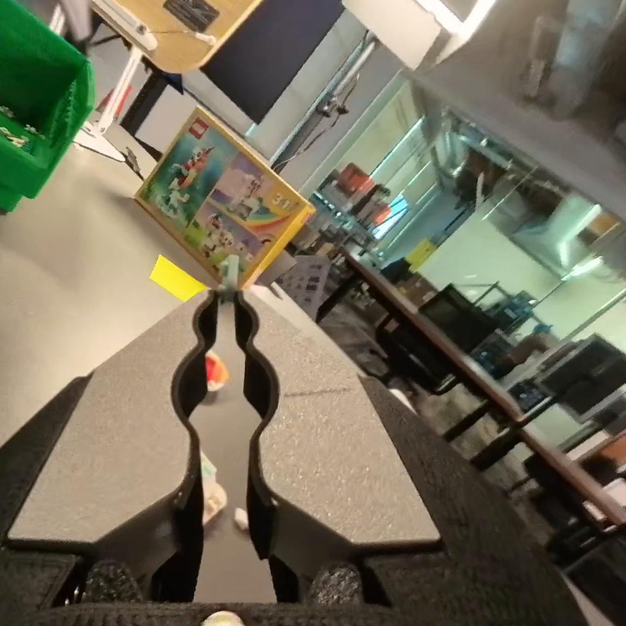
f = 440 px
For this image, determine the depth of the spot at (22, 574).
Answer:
~5.2 centimeters.
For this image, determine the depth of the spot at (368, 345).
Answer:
~502.3 centimeters.
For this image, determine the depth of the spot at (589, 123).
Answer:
~487.9 centimeters.
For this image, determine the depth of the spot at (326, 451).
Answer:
~7.9 centimeters.
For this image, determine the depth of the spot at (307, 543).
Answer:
~6.7 centimeters.
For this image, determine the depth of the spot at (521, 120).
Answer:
~504.4 centimeters.
